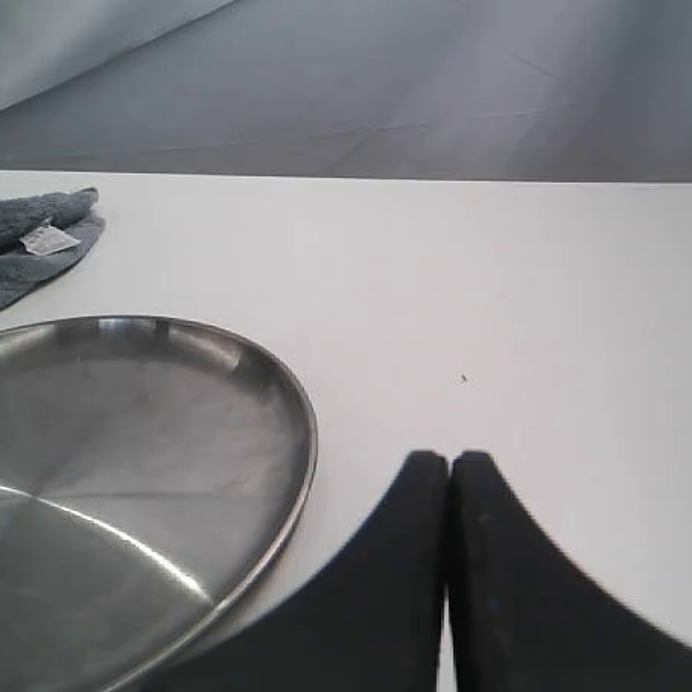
How far in the gripper's pointing direction does the stainless-steel plate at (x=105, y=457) lie beyond the fingertips, in inches?
=> 9
